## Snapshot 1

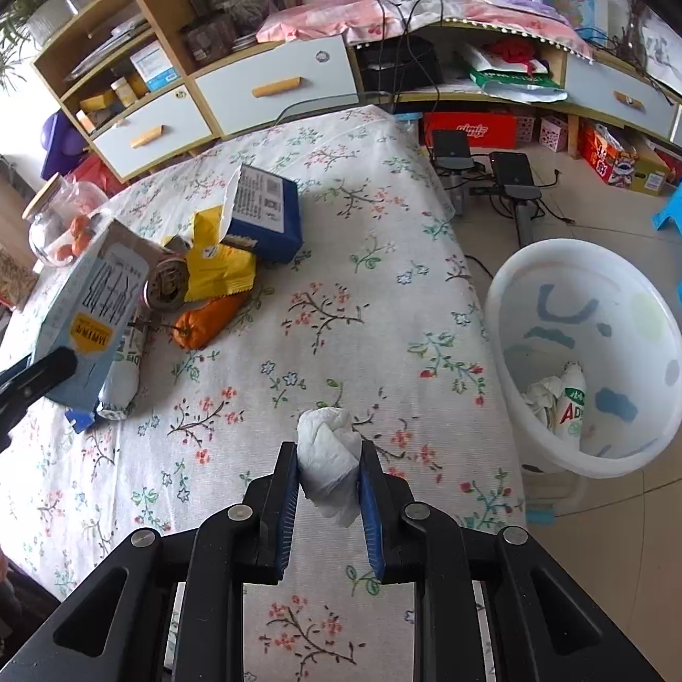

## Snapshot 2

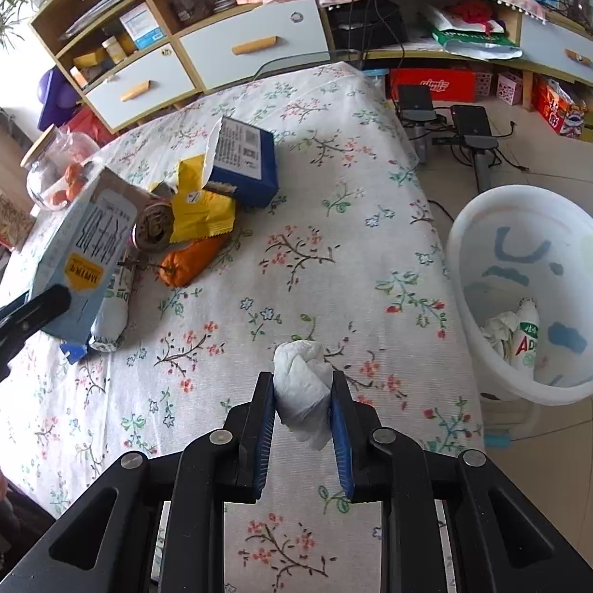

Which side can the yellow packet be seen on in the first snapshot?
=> left
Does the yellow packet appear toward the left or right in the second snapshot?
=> left
